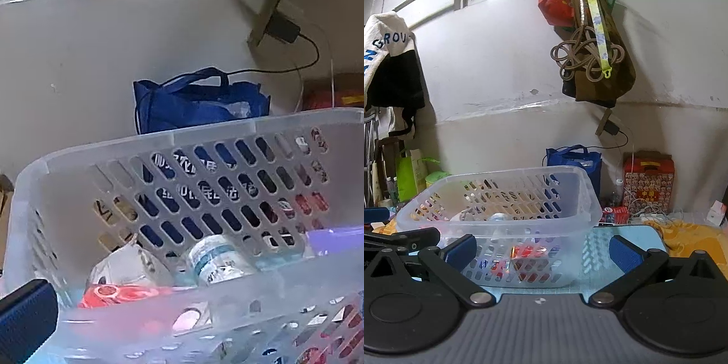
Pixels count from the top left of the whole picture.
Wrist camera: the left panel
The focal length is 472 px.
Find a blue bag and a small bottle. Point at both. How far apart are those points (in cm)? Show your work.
Blue bag: pixel (200, 100), depth ≈ 96.4 cm
Small bottle: pixel (219, 259), depth ≈ 32.4 cm
Difference across the image ≈ 21.7 cm
Depth difference = 96.4 - 32.4 = 64.0 cm
Total distance = √(difference across the image² + depth difference²) = √(21.7² + 64.0²) = 67.6 cm
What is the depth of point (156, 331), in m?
0.172
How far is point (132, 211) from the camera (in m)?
0.346
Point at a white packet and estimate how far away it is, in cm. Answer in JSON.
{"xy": [120, 268], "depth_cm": 28.6}
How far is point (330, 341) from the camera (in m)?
0.233
